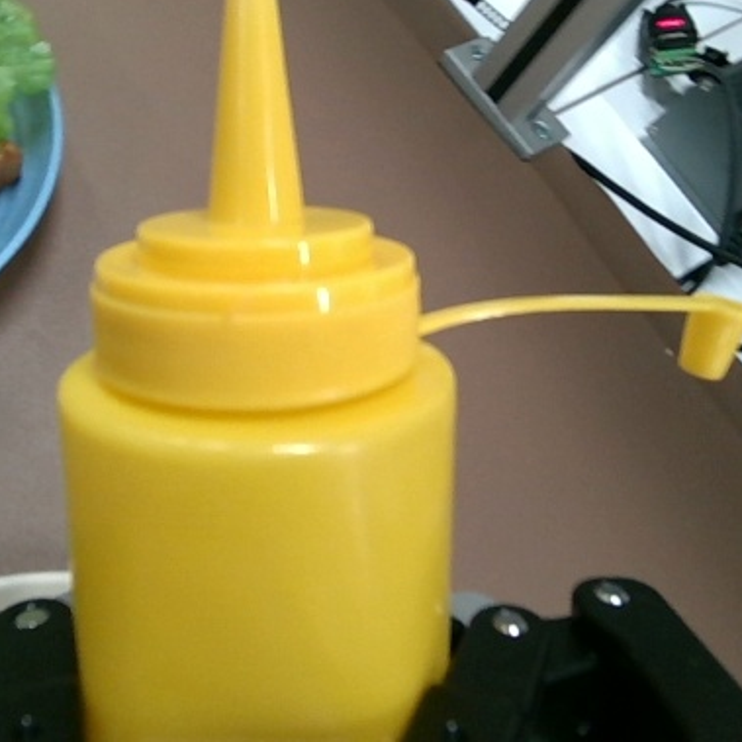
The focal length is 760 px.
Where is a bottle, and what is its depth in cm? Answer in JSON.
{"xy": [255, 410], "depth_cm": 8.1}
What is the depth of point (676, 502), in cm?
35.9
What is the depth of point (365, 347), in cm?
8.5
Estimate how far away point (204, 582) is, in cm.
8.1
